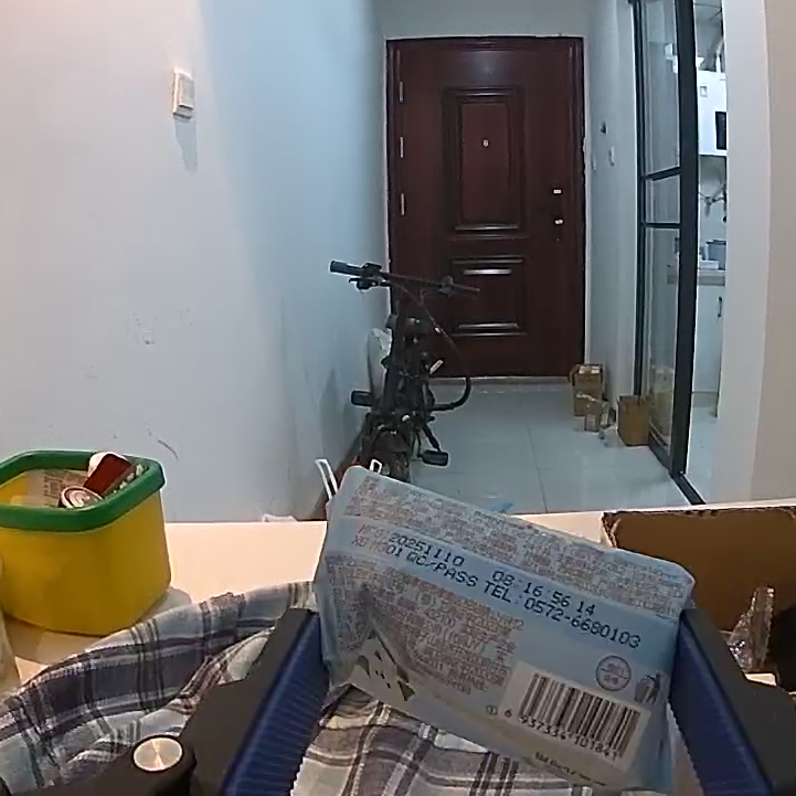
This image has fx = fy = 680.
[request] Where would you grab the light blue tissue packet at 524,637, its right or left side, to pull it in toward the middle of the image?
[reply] Left.
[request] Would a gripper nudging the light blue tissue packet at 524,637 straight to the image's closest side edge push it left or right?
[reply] Right.
